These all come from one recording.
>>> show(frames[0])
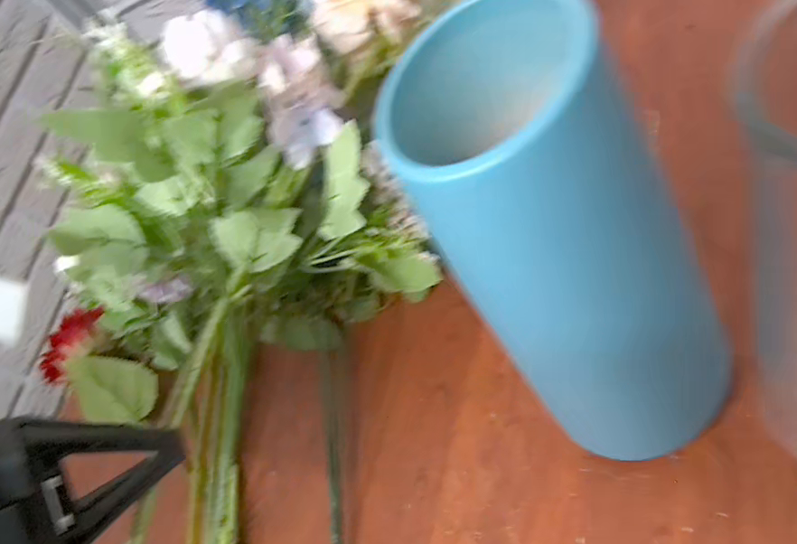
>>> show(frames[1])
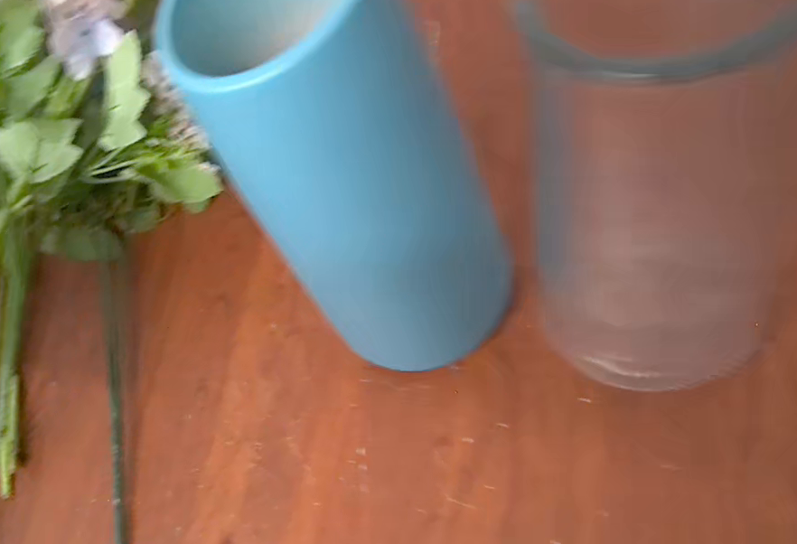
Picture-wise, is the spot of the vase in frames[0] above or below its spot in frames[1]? Below
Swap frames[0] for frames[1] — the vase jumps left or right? Left
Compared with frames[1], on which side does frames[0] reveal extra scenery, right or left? Left
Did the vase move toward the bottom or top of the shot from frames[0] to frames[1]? Top
